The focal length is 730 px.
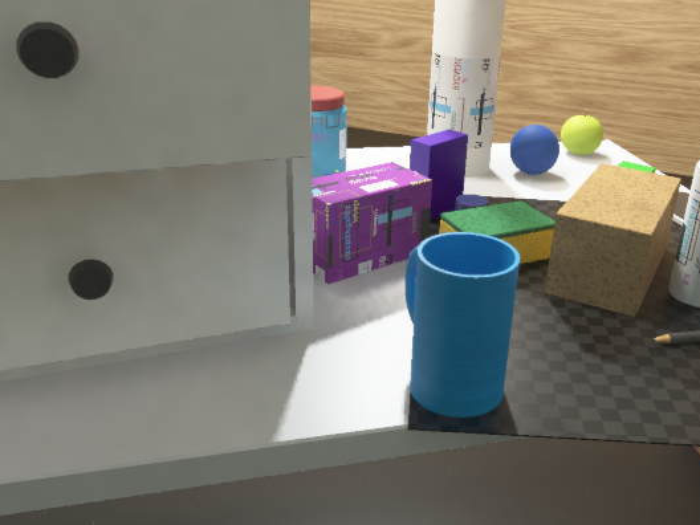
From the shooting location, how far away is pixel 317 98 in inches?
34.97

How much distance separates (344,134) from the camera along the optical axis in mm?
925

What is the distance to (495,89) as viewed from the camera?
0.926 metres

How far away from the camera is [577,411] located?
52.0 cm

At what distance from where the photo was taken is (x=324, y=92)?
36.15 inches

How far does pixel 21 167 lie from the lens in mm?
419

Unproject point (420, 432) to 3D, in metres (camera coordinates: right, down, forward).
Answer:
(0.050, 0.119, 0.516)

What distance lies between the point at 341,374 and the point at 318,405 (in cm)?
4.0

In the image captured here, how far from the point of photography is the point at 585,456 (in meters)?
1.416

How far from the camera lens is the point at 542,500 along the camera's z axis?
1315 mm

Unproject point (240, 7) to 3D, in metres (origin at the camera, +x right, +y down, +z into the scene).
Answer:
(-0.060, -0.142, 0.415)
